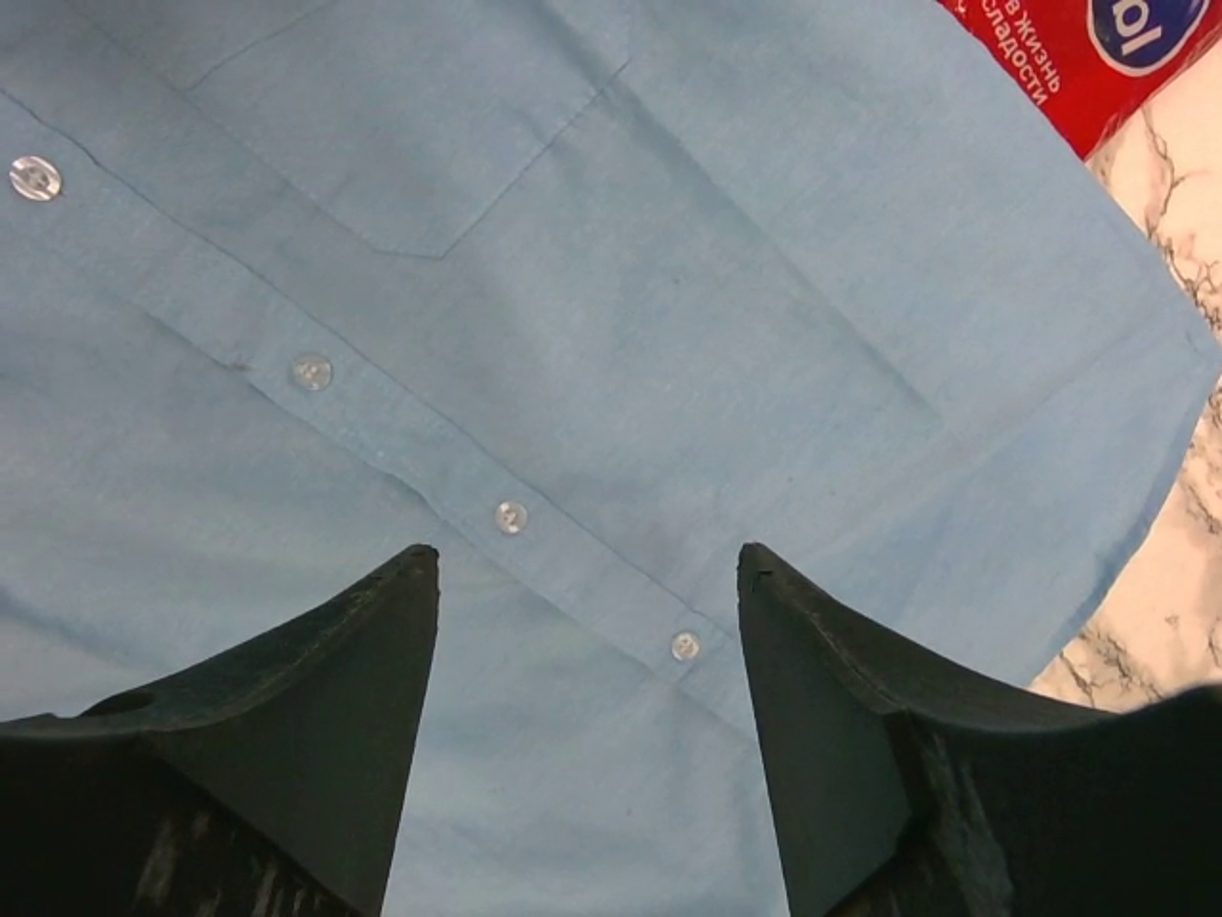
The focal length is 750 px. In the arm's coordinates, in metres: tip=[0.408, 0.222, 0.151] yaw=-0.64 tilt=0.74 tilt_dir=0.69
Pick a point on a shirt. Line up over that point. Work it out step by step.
Shirt: pixel (587, 297)
Going straight down, the gripper lands at: (526, 465)
Gap right in the image ≈ 0.023 m
Gap up in the image ≈ 0.058 m
Image right, in the arm's axes = (cos(yaw), sin(yaw)) = (cos(-0.64), sin(-0.64)) = (0.802, -0.597)
Image up, in the arm's axes = (-sin(yaw), cos(yaw)) = (0.597, 0.802)
Move = gap right × image right + gap up × image up = 0.023 × (0.802, -0.597) + 0.058 × (0.597, 0.802) = (0.053, 0.033) m
Goal = tip + move = (0.408, 0.222) + (0.053, 0.033) = (0.461, 0.255) m
Length of the move = √(0.053² + 0.033²) = 0.062 m
Lined up before moving (within 0.02 m)? 0.062 ≥ 0.02, so no
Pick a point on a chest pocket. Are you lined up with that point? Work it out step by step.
Chest pocket: pixel (401, 113)
Going straight down, the gripper lands at: (526, 465)
Gap right in the image ≈ -0.036 m
Gap up in the image ≈ 0.113 m
Image right, in the arm's axes = (cos(yaw), sin(yaw)) = (cos(-0.64), sin(-0.64)) = (0.802, -0.597)
Image up, in the arm's axes = (-sin(yaw), cos(yaw)) = (0.597, 0.802)
Move = gap right × image right + gap up × image up = -0.036 × (0.802, -0.597) + 0.113 × (0.597, 0.802) = (0.039, 0.112) m
Goal = tip + move = (0.408, 0.222) + (0.039, 0.112) = (0.447, 0.334) m
Length of the move = √(0.039² + 0.112²) = 0.119 m
Lined up (within 0.02 m)? 0.119 ≥ 0.02, so no
